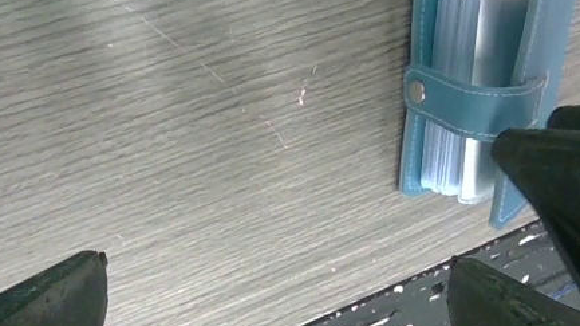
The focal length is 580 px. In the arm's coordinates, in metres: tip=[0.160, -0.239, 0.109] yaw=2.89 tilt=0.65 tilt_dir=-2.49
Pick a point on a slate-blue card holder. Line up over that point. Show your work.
Slate-blue card holder: at (481, 74)
Where the gripper would land: (175, 163)
Gap right in the image: about 0.121 m
Gap up in the image: about 0.031 m
Image right, in the arm's axes = (cos(yaw), sin(yaw)) = (cos(2.89), sin(2.89)) = (-0.969, 0.249)
Image up, in the arm's axes = (-sin(yaw), cos(yaw)) = (-0.249, -0.969)
Move = gap right * image right + gap up * image up = 0.121 * (-0.969, 0.249) + 0.031 * (-0.249, -0.969) = (-0.125, 0.000) m
Target = tip + move = (0.160, -0.239) + (-0.125, 0.000) = (0.035, -0.239) m
Length of the move = sqrt((-0.125)^2 + 0.000^2) = 0.125 m
Lined up before the move (within 0.02 m)? 0.125 >= 0.02, so no
